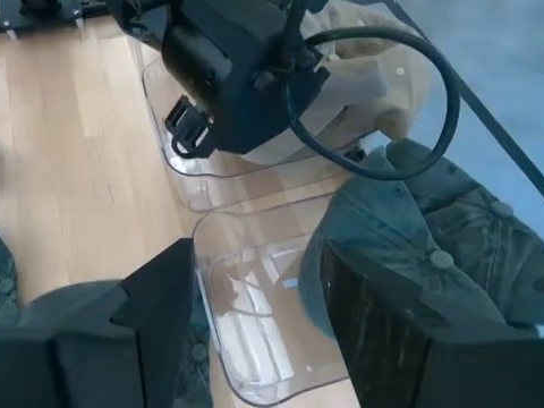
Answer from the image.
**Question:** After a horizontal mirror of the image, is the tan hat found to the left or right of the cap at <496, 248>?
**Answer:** Right

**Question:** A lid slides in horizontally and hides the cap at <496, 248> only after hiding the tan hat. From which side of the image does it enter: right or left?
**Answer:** Left

